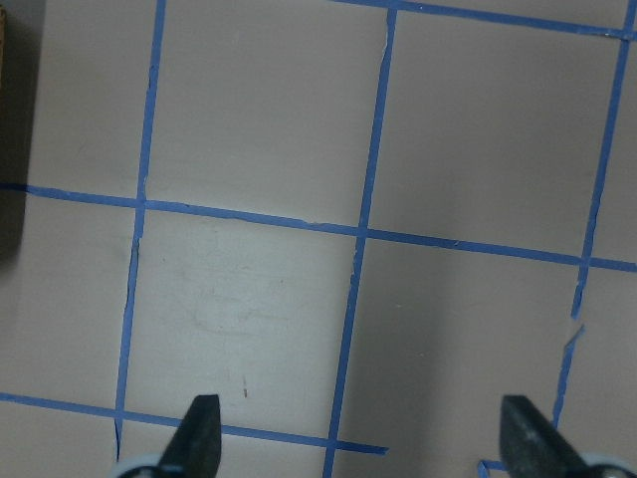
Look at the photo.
How far apart are the spot at column 477, row 240 and the spot at column 63, row 341 in real space, point to point (centimetres)? No need to be exact.
Answer:
~46 centimeters
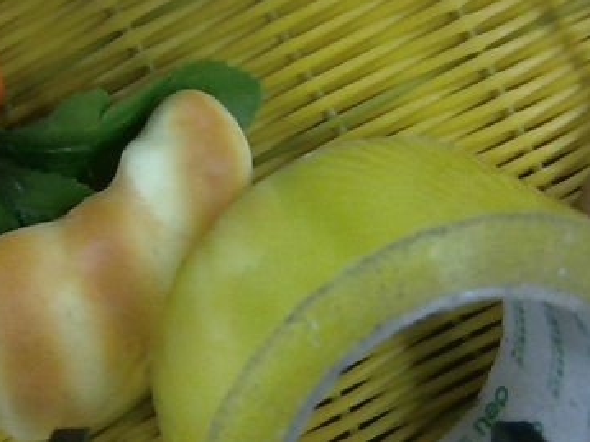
How far apart are the spot at column 515, row 429 and the spot at column 50, row 285 in real space, point to point (centimetres)? No need to be exact.
Answer:
~10 centimeters
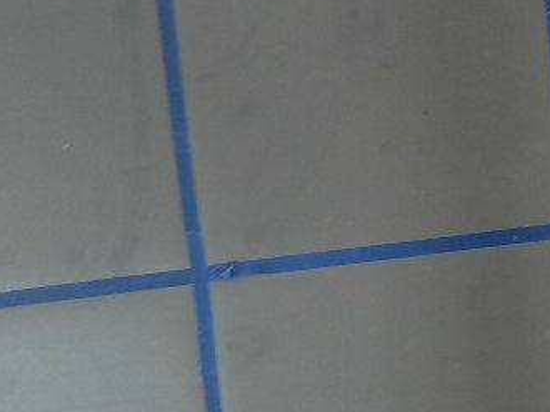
How far apart are the spot at column 447, row 221 and the spot at column 410, row 292 in real space, point to point (centimetres)? No need to be exact.
Answer:
~5 centimeters
